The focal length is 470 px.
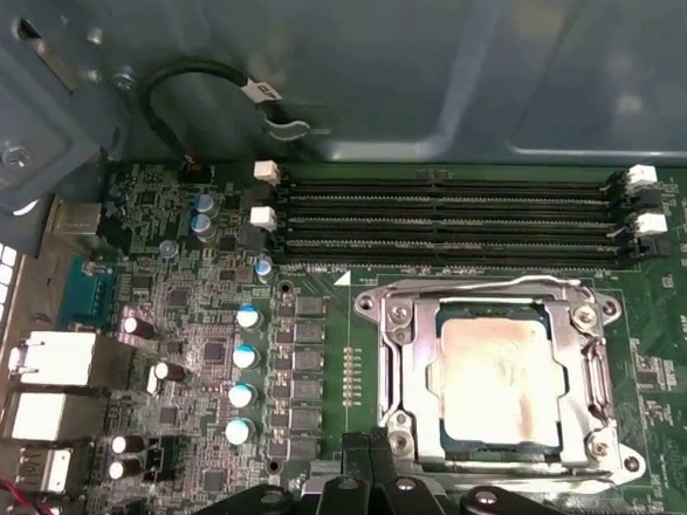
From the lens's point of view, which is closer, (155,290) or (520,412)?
(520,412)

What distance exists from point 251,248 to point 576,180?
0.137m

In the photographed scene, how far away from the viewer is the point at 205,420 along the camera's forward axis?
0.169m

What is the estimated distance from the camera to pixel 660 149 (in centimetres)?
19.1

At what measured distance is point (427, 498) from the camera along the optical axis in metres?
0.101

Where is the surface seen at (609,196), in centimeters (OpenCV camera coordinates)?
(10.8, -2.5, 19.0)

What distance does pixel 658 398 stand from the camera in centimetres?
16.8

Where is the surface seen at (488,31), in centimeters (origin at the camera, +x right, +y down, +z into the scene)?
(4.2, -6.6, 13.7)

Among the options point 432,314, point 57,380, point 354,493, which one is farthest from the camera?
point 432,314

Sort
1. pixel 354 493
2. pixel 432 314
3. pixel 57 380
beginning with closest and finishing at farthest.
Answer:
pixel 354 493
pixel 57 380
pixel 432 314

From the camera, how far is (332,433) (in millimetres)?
166

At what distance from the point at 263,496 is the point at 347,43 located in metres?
0.129

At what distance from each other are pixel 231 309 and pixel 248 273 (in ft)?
0.052

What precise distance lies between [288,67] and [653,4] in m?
0.106

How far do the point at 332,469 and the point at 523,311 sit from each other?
9.1 cm

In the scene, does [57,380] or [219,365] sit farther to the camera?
[219,365]

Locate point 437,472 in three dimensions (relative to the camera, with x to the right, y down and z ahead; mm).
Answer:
(32, 74, 158)

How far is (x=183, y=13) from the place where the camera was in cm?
13.4

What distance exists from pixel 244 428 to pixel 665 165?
0.666 ft

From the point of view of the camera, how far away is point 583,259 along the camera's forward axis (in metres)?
0.183

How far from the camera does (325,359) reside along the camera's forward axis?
175 mm

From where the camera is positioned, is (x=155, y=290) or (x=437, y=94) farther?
(x=155, y=290)

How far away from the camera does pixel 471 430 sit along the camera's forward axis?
159 millimetres
